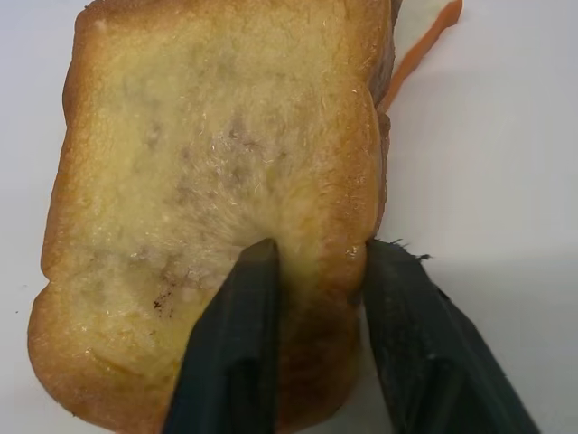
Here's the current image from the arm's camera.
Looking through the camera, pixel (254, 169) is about 9.7 cm away.
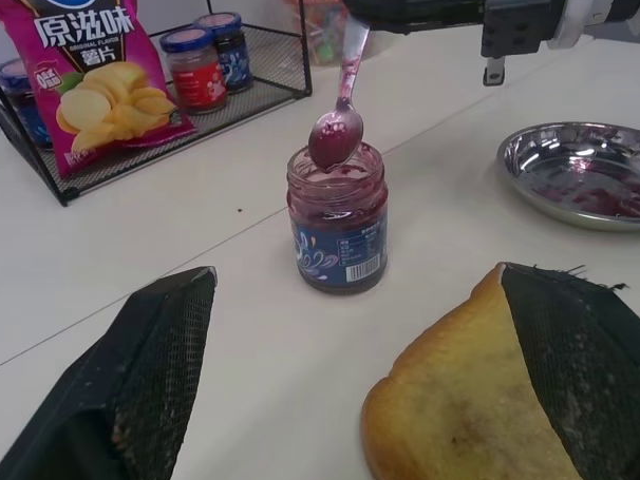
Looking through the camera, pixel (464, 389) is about 18.5 cm away.
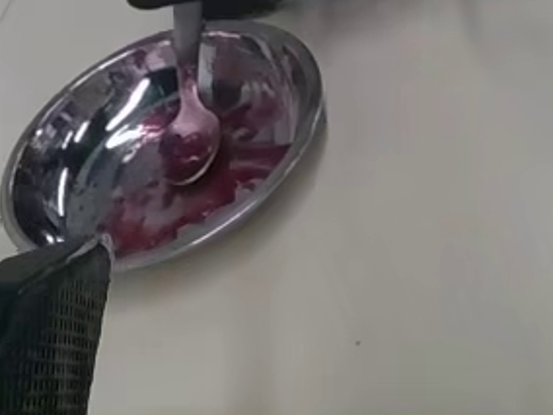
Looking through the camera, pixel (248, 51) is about 33.4 cm away.
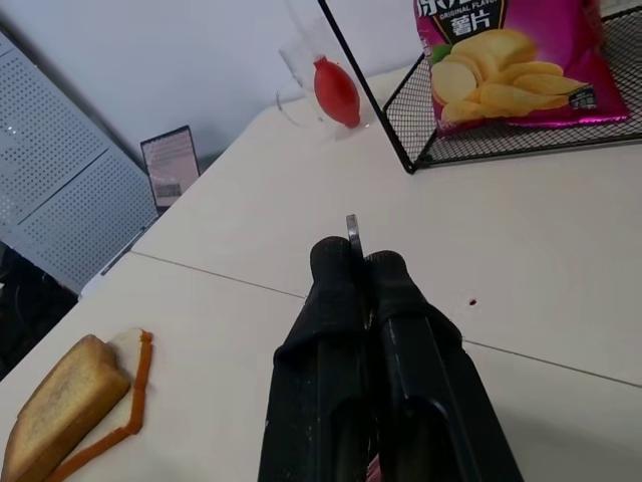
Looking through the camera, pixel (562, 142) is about 27.9 cm away.
